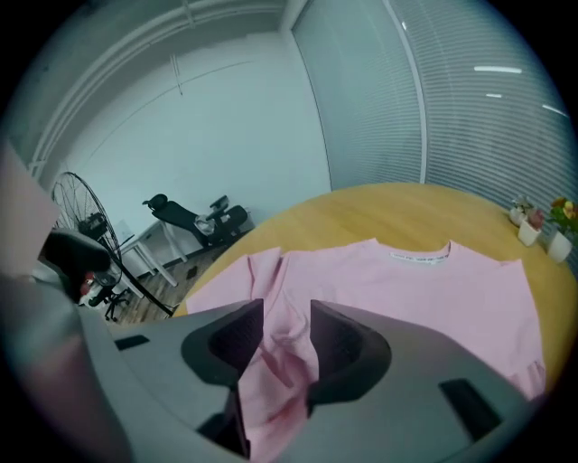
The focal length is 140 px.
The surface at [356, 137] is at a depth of 0.92 m.
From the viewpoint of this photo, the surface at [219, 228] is 1.27 m away.
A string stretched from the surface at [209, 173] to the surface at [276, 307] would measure 1.73 m.
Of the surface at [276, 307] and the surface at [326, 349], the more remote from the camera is the surface at [276, 307].
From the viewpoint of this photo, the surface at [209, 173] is 1.41 m away.
